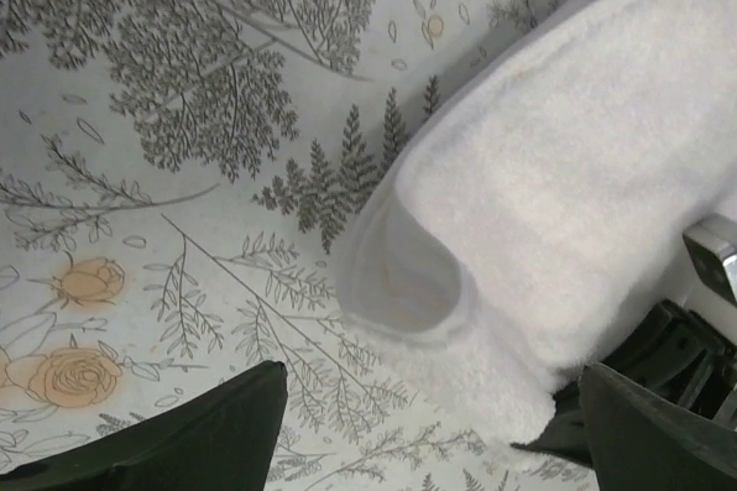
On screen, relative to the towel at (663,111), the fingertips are lower.
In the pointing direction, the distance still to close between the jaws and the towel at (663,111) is 166 millimeters.
